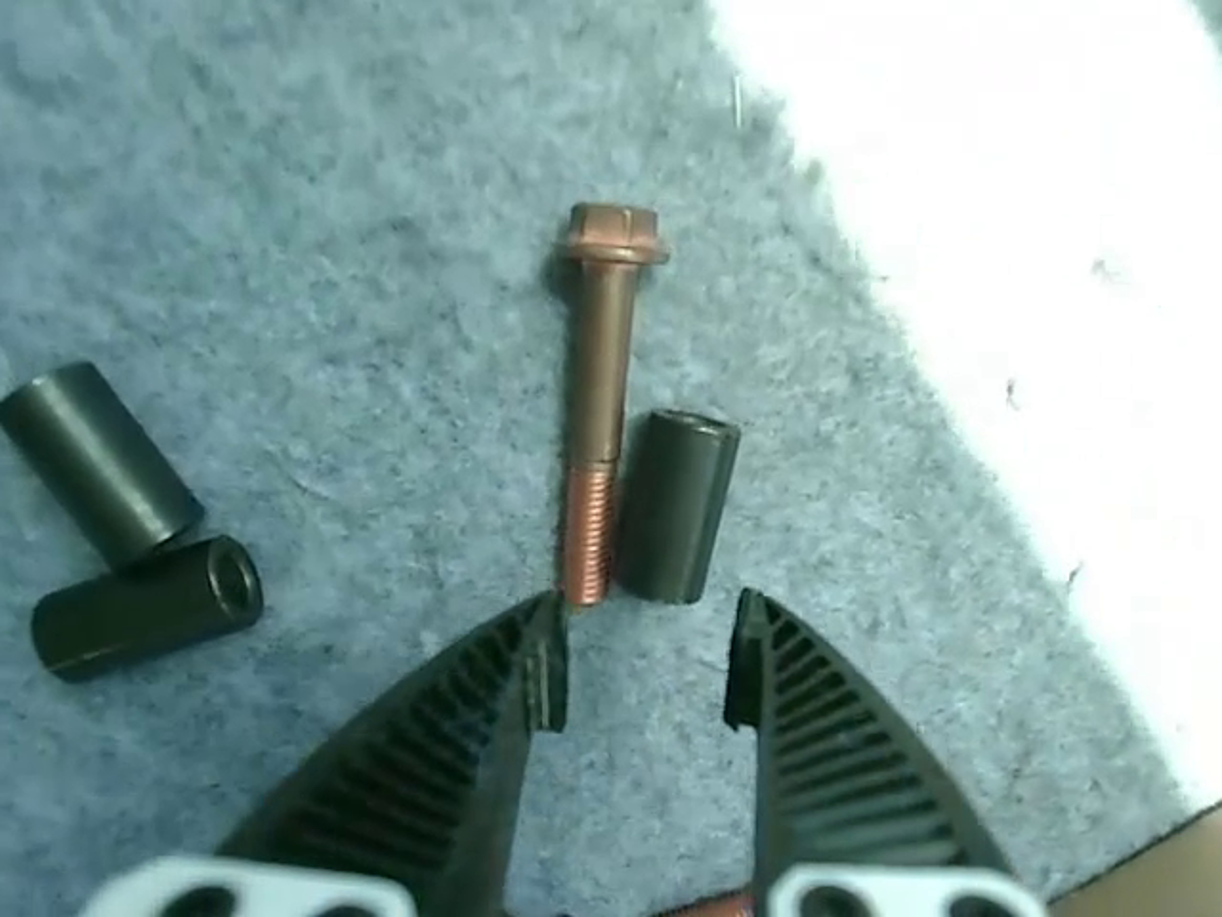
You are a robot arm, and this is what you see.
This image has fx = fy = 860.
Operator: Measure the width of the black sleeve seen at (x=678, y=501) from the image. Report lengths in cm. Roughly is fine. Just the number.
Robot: 2
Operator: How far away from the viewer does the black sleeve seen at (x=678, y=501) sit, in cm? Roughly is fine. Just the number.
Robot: 16
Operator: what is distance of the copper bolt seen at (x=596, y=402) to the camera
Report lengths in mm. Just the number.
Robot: 159
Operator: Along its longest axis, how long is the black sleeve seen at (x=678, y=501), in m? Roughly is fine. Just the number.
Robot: 0.04
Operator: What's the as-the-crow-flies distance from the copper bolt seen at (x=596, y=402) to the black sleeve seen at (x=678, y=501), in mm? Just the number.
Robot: 24
